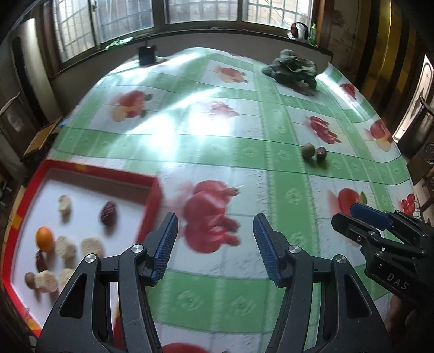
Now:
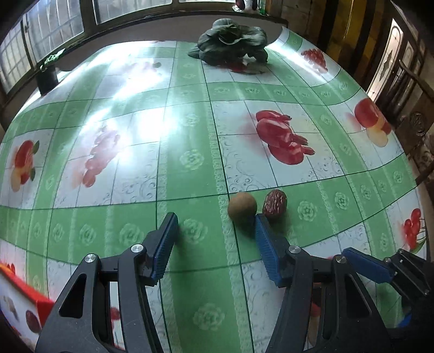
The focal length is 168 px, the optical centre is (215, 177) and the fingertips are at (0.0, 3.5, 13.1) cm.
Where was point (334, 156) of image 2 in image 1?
[352, 147]
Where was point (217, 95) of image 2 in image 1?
[287, 102]
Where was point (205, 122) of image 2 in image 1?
[284, 114]
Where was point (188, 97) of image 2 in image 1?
[270, 99]
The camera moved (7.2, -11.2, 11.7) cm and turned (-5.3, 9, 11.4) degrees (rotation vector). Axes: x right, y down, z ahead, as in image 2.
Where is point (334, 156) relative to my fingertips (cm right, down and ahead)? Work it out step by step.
In image 1: (352, 147)
Lens distortion: too large to triangulate
Depth by eye ≈ 17.2 cm
Right of the camera ≈ 15.2 cm
Down from the camera ≈ -2.7 cm
Offset = (right, down, depth) - fingertips = (15.2, -2.7, 17.2) - (0.0, 3.5, 13.1) = (15.2, -6.2, 4.1) cm
Would closing now pinch that exact spot? no
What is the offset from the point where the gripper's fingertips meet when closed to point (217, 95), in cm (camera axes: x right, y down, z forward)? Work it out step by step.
In image 1: (287, 102)
Lens distortion: too large to triangulate
Depth by eye ≈ 22.3 cm
Right of the camera ≈ 0.3 cm
Down from the camera ≈ -11.9 cm
Offset = (right, down, depth) - fingertips = (0.3, -11.9, 22.3) - (0.0, 3.5, 13.1) = (0.3, -15.4, 9.2) cm
Would closing now pinch that exact spot? no
